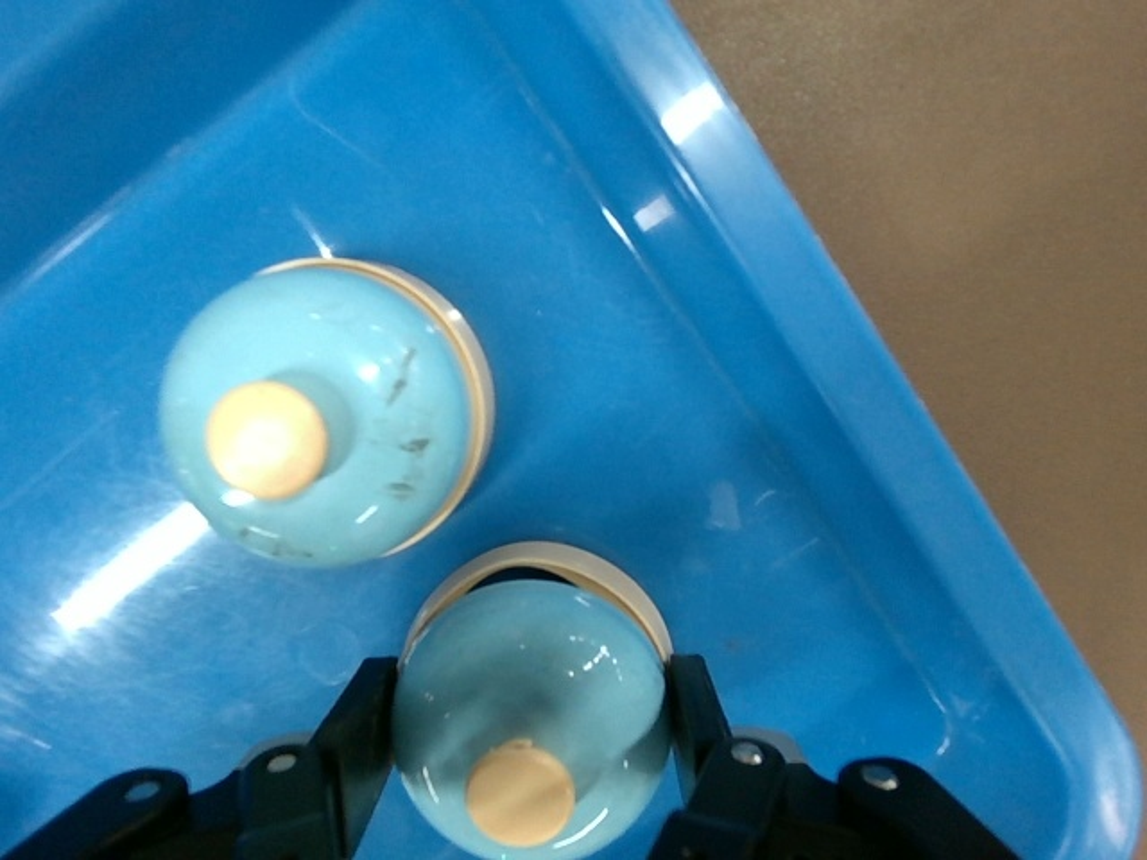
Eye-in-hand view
width across the tan button @ x=264, y=429: 1.9 cm
the tan button @ x=264, y=429 depth estimate: 11.2 cm
